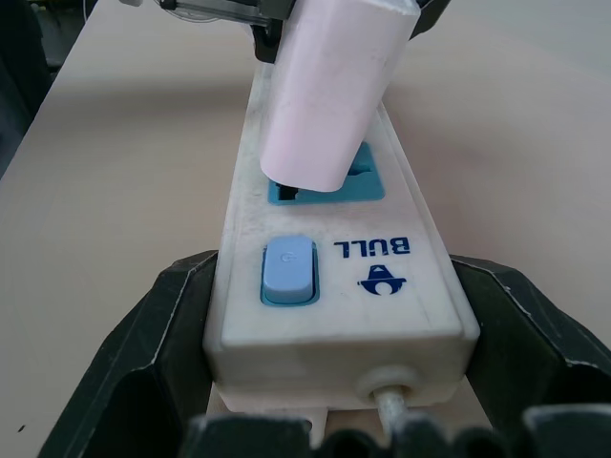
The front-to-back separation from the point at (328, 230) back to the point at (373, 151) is 0.027 m.
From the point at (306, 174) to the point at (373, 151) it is 0.036 m.
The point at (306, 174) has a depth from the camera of 0.094 m.
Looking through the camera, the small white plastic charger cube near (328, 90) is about 0.082 m away.
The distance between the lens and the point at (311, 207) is 0.100 m.
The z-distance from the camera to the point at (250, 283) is 0.082 m.
